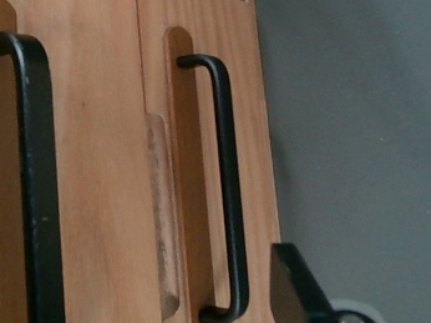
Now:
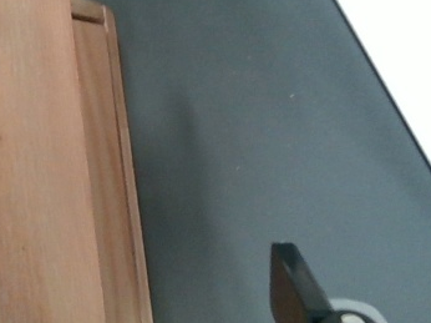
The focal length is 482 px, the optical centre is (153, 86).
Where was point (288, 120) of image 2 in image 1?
out of view
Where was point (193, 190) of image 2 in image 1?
[333, 162]
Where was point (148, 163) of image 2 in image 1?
[286, 136]
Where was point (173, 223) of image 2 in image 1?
[311, 194]
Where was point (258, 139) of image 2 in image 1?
[405, 114]
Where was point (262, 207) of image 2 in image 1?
[407, 181]
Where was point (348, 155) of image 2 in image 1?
out of view
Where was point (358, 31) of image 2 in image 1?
out of view
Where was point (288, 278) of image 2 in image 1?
on the gripper
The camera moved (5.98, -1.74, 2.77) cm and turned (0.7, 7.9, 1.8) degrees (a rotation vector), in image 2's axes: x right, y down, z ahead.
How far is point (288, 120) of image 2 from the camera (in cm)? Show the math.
Match in image 1: out of view, so can't triangulate
Estimated depth ≈ 32.7 cm
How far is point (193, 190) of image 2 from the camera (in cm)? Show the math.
Match in image 1: (333, 162)
Lens distortion: small
Without the rotation = (333, 162) rotated by (-0.7, -7.9, -1.8) degrees = (263, 160)
Parallax in x = 263 - 193 = 70 px
Pixels from centre = 263 - 153 = 110 px
Depth = (focal length × move right - pixels from centre × move ahead) / parallax = (482 × 5.98 - 110 × 2.77) / 70 = (2882.36 - 304.7) / 70 = 2577.66 / 70 = 36.8 cm
